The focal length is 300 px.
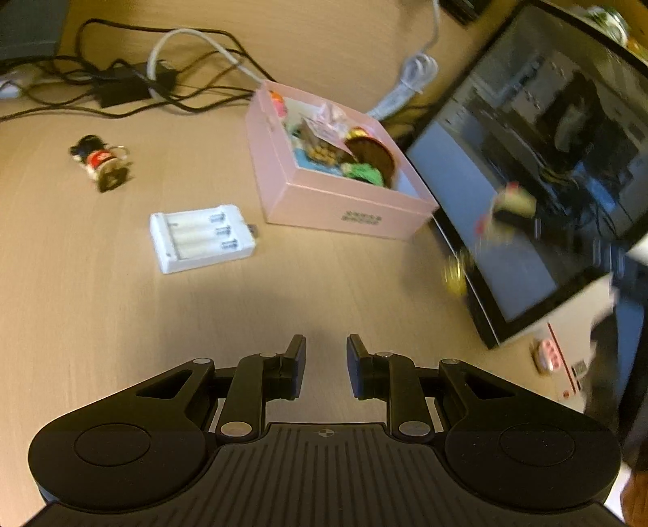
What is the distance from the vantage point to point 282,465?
49mm

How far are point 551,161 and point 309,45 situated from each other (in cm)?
37.3

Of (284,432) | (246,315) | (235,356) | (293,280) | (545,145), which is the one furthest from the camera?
(545,145)

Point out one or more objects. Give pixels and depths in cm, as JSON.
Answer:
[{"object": "pink box", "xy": [340, 202], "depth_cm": 28.8}, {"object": "small doll keychain", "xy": [101, 161], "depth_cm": 19.2}, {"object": "white battery charger", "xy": [201, 237], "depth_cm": 22.1}, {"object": "dark monitor", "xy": [526, 161], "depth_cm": 31.8}]

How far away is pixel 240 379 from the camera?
0.275ft

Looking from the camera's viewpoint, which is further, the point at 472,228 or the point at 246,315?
the point at 472,228

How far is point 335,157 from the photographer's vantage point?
13.14 inches

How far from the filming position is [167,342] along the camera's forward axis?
17.6cm

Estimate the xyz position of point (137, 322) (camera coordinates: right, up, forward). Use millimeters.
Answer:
(-123, -34, 172)

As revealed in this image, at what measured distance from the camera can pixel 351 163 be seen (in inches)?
13.55

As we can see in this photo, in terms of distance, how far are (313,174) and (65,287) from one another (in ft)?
0.70

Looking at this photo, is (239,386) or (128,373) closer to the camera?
(239,386)

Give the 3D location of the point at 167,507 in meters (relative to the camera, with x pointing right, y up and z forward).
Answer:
(-0.027, -0.041, 0.035)

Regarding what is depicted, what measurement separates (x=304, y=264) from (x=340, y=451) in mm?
229

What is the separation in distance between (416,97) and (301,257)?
394mm

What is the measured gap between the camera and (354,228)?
32.9cm

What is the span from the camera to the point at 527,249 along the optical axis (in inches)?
12.33

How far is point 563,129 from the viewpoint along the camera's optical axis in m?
0.26
